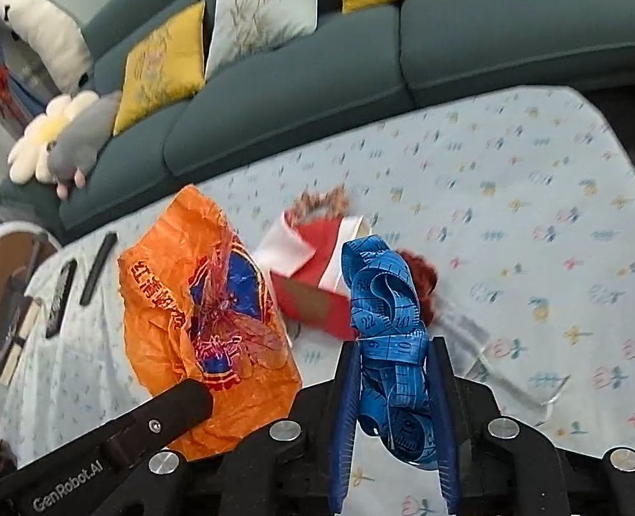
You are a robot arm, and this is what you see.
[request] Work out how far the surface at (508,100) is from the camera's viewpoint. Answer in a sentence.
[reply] It's about 43.2cm away.
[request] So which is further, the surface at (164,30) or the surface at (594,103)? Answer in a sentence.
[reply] The surface at (164,30) is deeper.
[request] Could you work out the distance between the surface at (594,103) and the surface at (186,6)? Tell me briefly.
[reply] Around 151.5cm.
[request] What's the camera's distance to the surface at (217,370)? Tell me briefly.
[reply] 17.7cm.
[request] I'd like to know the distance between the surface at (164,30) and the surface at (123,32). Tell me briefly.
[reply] roughly 39.5cm
